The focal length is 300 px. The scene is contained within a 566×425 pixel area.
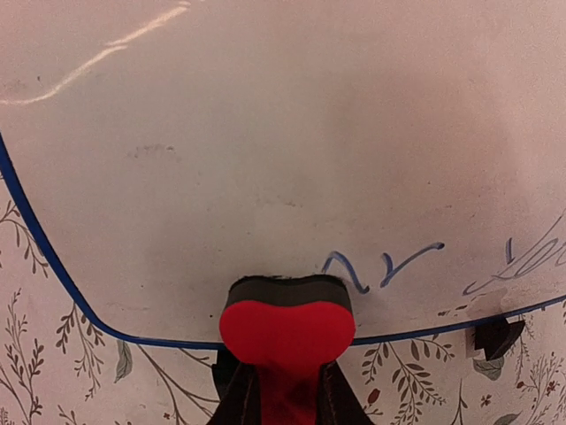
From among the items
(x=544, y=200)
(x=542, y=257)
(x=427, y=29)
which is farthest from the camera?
(x=542, y=257)

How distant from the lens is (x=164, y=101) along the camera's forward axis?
0.188 feet

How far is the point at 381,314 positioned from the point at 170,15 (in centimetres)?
11.8

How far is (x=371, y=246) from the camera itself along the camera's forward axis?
8.6 centimetres

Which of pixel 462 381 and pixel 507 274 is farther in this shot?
pixel 462 381

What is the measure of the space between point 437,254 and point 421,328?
0.06 meters

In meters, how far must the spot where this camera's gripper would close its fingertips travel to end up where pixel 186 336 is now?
0.05

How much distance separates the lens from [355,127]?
63 mm

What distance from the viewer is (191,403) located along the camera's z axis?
0.13 metres

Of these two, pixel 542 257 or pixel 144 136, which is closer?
pixel 144 136

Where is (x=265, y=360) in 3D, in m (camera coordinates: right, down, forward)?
(-0.006, 0.044, 0.081)

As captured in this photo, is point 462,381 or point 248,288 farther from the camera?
point 462,381

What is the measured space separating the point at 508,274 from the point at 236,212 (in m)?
0.12

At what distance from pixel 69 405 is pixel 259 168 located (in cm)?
18.3

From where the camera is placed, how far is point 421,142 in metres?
0.07

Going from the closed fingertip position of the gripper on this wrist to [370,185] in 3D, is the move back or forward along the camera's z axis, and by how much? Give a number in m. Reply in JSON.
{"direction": "back", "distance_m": 0.020}

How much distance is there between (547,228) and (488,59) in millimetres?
82

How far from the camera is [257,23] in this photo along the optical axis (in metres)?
0.05

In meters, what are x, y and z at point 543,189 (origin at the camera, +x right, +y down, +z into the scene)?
(0.089, -0.007, 0.077)

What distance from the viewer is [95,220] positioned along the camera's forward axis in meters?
0.07

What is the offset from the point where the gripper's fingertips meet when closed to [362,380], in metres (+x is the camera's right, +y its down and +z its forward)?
(0.041, 0.040, 0.051)

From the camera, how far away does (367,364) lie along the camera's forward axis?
0.15m

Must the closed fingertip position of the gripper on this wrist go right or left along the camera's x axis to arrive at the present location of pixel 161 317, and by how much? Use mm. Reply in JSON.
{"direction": "left", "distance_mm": 49}

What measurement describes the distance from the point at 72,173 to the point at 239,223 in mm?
47

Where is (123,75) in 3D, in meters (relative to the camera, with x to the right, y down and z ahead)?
(-0.034, -0.028, 0.053)

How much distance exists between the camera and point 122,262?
0.09m

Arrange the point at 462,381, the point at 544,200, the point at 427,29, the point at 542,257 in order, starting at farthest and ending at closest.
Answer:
the point at 462,381 → the point at 542,257 → the point at 544,200 → the point at 427,29
